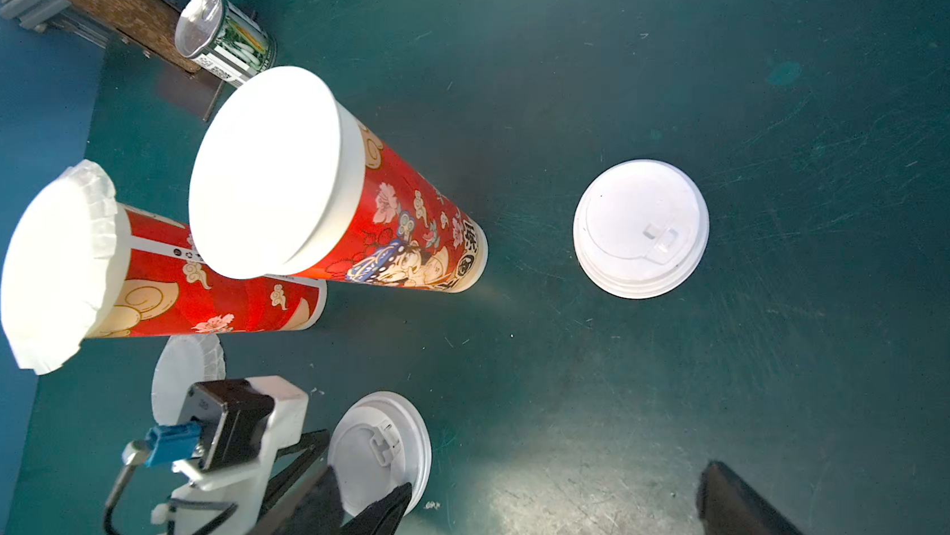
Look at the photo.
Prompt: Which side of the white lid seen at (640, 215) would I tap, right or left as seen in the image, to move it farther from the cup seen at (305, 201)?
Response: Left.

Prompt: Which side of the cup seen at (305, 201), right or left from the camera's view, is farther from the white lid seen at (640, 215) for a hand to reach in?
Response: Left.

